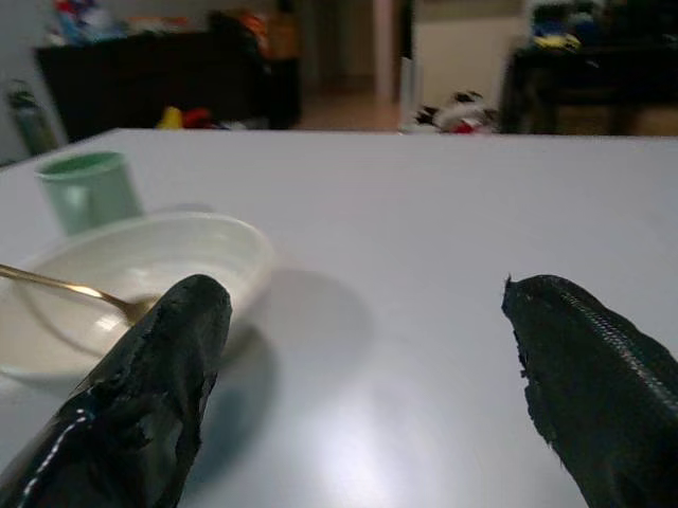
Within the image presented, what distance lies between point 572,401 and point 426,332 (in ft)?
0.679

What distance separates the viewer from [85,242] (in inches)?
11.58

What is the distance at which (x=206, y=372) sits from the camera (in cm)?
8.6

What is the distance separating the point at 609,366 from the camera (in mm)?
68

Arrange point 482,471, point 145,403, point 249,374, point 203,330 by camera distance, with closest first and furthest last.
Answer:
1. point 145,403
2. point 203,330
3. point 482,471
4. point 249,374

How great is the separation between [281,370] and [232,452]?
5.6cm

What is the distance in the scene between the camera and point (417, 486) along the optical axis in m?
0.194

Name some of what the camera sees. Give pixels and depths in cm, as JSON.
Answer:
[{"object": "bowl", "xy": [138, 270], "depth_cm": 30.5}]

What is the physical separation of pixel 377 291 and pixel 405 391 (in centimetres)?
9.6

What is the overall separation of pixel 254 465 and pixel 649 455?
0.614 ft

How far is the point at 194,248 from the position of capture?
1.014ft

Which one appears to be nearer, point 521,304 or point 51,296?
point 521,304

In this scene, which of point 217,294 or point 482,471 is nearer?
point 217,294

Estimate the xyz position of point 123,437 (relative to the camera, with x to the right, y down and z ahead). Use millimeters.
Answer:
(-30, 26, 60)

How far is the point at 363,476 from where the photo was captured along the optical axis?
0.200 metres

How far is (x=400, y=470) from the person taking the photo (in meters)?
0.201

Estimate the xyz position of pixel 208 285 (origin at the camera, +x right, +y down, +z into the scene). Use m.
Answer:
(-0.029, 0.008, 0.095)

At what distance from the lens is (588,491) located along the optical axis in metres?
0.074
